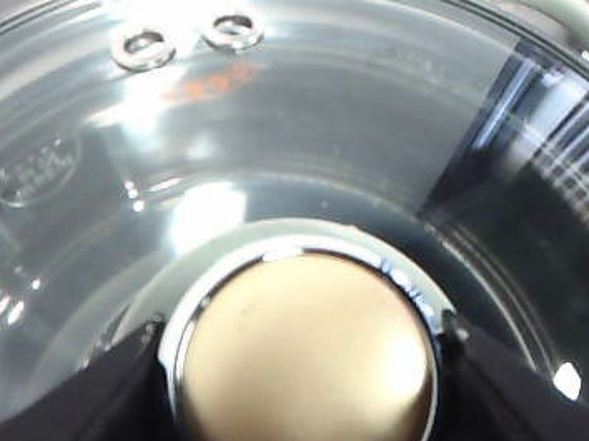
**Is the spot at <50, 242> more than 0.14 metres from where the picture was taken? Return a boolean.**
True

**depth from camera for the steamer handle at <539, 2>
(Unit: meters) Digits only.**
0.226

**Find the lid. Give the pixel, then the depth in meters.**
<59, 202>, 0.209 metres

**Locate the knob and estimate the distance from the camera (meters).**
<305, 381>, 0.114 metres

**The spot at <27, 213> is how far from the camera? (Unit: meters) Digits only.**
0.206

